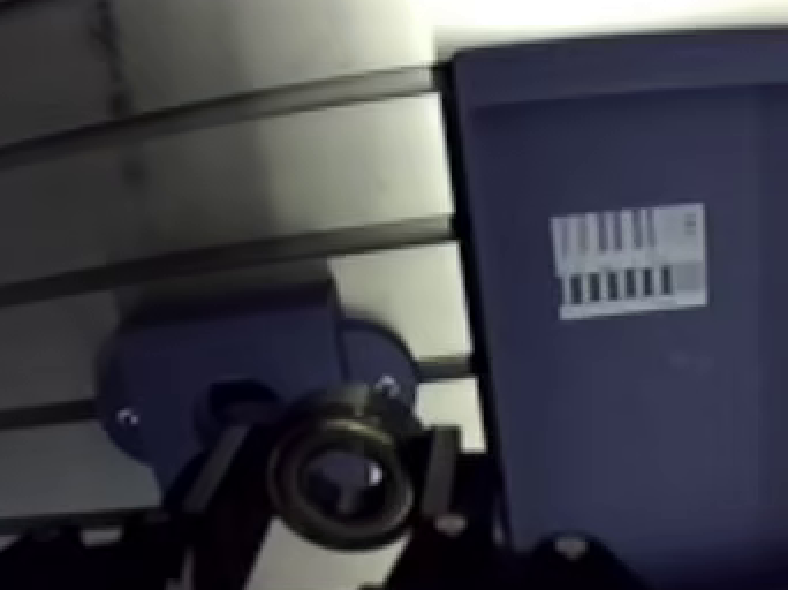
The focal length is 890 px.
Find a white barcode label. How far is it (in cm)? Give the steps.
Pixel: (627, 250)
Edge pixels: (556, 268), (706, 255)
Size in pixels = √((706 − 556)² + (268 − 255)²) = 151 px
Physical size ≈ 5.0 cm
Depth = focal length × physical size / size in pixels = 890 × 5.0 / 151 = 29.5 cm
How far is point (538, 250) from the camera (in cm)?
28.5
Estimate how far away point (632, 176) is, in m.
0.275
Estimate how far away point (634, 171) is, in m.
0.275
